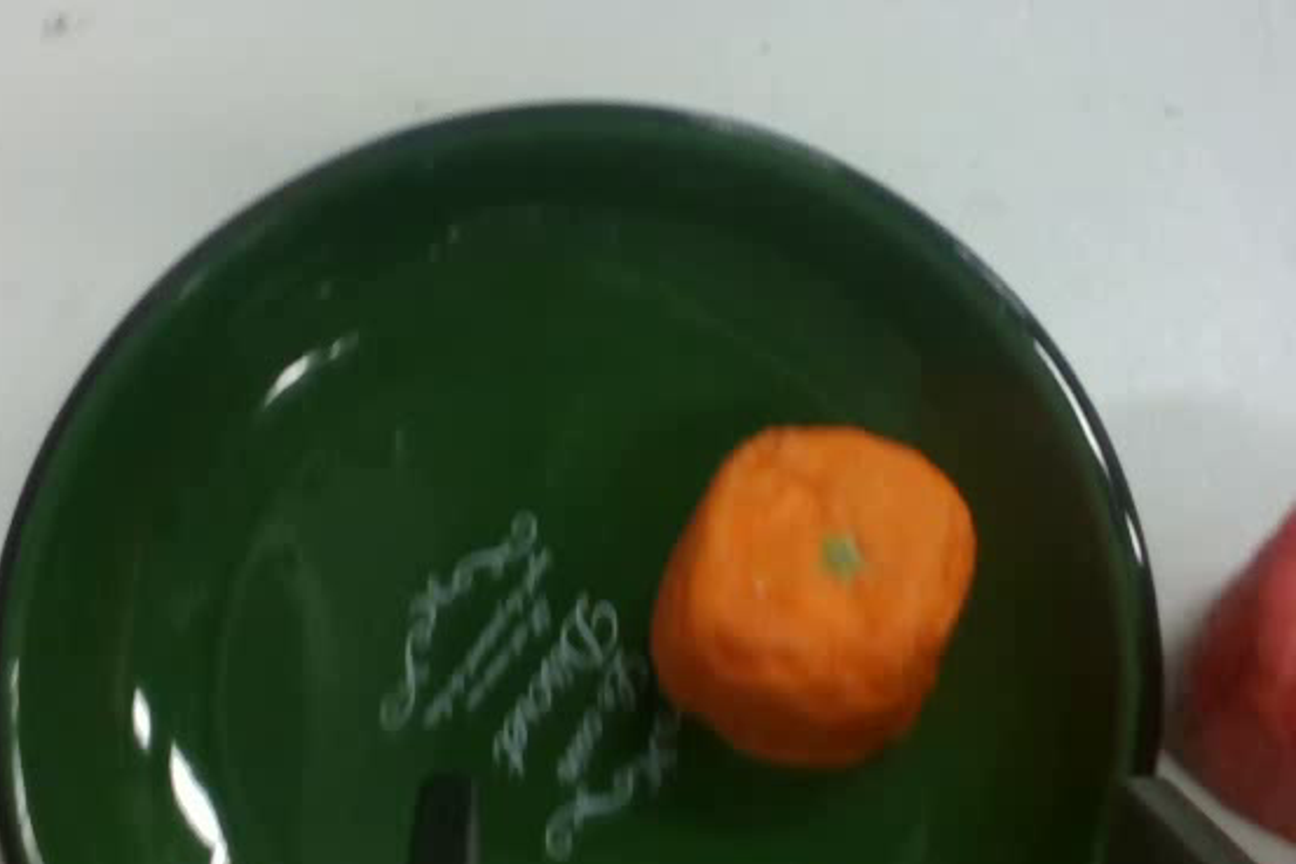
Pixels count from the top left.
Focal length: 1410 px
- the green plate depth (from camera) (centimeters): 31.1
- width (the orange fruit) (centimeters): 5.2
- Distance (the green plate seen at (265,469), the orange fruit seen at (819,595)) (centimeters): 13.0
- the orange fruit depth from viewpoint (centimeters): 24.6
